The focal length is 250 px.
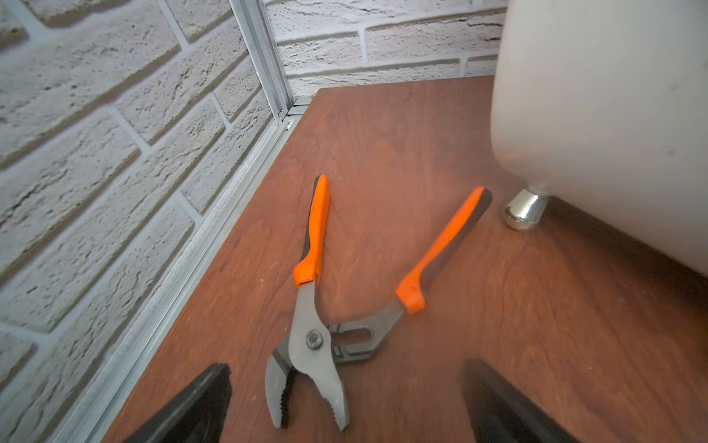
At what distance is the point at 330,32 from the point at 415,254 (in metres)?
0.335

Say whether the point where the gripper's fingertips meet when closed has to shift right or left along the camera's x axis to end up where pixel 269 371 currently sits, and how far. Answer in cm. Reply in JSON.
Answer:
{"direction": "left", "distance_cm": 4.9}

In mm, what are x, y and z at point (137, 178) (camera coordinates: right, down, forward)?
(-199, -43, 233)

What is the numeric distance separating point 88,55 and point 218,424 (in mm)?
269

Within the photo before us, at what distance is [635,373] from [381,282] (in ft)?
0.461

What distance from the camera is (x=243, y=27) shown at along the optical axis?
34.2 centimetres

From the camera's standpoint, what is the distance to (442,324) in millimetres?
158

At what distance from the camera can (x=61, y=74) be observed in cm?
17.9

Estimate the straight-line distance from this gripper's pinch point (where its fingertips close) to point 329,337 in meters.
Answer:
0.063

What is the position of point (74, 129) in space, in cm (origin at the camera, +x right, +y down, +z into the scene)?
(-20.8, -6.9, 18.7)

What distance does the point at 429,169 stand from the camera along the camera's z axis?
0.247 m

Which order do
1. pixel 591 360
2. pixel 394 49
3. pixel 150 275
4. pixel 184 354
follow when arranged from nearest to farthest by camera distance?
pixel 591 360 → pixel 184 354 → pixel 150 275 → pixel 394 49

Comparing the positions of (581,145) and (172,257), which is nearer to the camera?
(581,145)

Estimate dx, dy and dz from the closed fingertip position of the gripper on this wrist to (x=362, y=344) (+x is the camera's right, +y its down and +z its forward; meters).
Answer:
(0.008, 0.017, 0.057)

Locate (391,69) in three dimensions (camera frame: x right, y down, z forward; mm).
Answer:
(63, -221, 371)

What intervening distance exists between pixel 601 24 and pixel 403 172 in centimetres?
17.5

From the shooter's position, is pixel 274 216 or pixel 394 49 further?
pixel 394 49

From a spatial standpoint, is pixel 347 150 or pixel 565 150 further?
pixel 347 150

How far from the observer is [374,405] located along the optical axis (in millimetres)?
139

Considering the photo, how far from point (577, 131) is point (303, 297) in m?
0.170

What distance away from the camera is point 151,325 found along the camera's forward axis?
0.731 ft

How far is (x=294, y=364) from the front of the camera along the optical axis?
0.150 meters

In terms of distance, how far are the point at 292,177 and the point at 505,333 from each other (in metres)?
0.238

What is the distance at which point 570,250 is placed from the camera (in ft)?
0.566

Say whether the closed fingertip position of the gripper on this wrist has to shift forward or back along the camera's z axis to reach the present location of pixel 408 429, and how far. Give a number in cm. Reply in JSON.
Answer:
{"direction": "forward", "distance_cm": 3.5}

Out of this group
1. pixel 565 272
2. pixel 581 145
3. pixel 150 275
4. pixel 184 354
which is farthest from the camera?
pixel 150 275

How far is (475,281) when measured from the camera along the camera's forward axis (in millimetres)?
171
